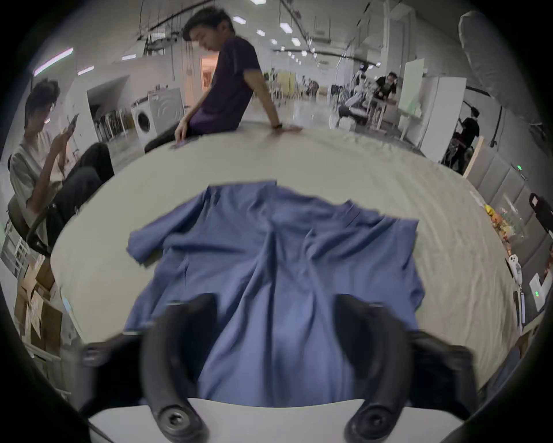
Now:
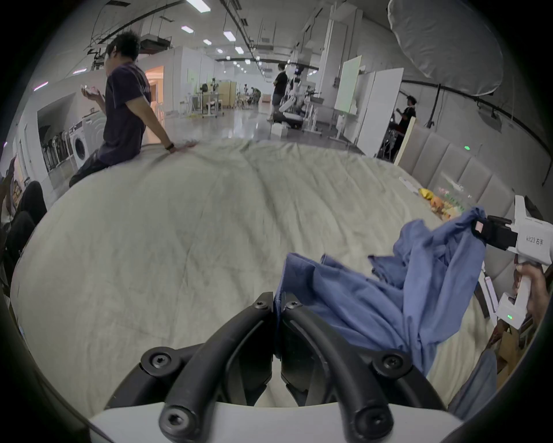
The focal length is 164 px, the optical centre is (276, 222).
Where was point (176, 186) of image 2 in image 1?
[319, 164]
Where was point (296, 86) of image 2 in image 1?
[362, 83]
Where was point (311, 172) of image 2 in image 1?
[416, 174]
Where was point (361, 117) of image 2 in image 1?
[425, 121]
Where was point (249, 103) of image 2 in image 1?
[307, 94]
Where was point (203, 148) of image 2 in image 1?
[314, 133]
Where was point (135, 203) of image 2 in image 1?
[279, 172]
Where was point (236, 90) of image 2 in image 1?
[295, 81]
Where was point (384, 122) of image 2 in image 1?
[448, 130]
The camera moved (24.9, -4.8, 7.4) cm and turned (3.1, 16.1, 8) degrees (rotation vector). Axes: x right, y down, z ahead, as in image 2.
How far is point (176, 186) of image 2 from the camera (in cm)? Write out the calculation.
Match in image 1: (319, 164)
Lens distortion: too large to triangulate
Depth ≈ 39.3 cm
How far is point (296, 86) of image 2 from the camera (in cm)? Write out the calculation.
Match in image 1: (362, 83)
Lens distortion: too large to triangulate
Depth ≈ 276.3 cm
